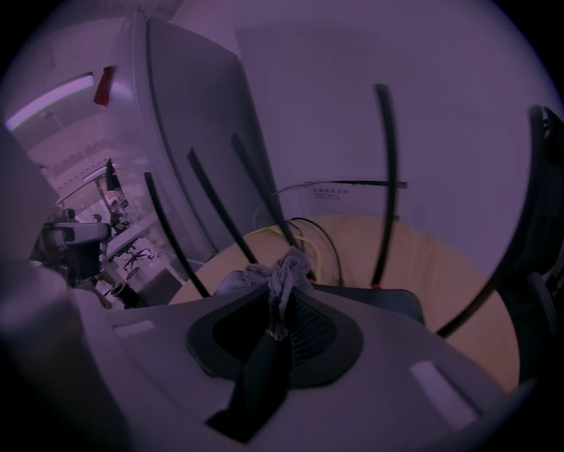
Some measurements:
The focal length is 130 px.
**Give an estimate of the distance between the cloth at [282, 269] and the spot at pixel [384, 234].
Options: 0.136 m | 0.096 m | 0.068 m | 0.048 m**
0.096 m

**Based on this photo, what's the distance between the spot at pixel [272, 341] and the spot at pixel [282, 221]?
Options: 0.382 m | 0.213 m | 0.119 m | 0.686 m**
0.119 m

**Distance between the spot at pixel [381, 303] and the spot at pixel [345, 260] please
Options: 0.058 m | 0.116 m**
0.116 m

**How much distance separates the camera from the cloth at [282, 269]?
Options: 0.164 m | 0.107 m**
0.107 m

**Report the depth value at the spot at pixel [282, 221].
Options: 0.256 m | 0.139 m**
0.139 m

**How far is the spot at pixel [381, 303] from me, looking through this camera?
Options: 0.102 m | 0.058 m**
0.102 m

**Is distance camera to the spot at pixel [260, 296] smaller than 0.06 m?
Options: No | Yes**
No

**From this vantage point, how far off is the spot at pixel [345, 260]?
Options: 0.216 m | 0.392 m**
0.216 m

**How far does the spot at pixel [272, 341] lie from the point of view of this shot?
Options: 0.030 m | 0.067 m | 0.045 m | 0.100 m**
0.100 m

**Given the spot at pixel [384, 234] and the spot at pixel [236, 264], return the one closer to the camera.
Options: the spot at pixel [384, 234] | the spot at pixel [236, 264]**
the spot at pixel [384, 234]

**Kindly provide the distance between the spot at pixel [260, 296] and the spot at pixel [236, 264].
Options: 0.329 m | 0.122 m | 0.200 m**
0.200 m

